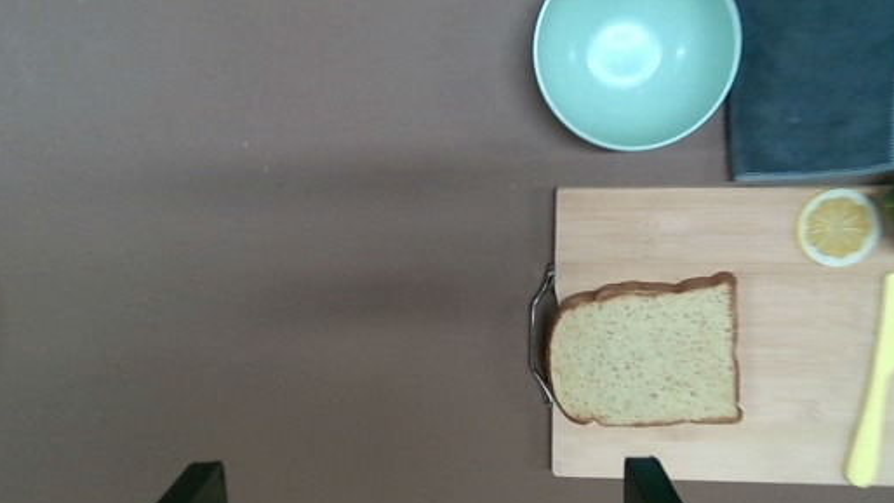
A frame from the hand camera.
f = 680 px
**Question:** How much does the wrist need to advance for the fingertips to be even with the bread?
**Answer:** Approx. 32.9 cm

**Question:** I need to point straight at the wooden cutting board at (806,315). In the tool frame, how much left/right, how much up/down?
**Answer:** Right by 26.6 cm; down by 4.9 cm

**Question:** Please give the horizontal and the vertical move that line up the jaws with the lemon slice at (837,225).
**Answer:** Right by 28.0 cm; up by 2.1 cm

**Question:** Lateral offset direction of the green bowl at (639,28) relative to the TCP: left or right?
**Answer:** Right

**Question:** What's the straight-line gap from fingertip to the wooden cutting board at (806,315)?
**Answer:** Approx. 43.0 cm

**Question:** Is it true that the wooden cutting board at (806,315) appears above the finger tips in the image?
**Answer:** Yes

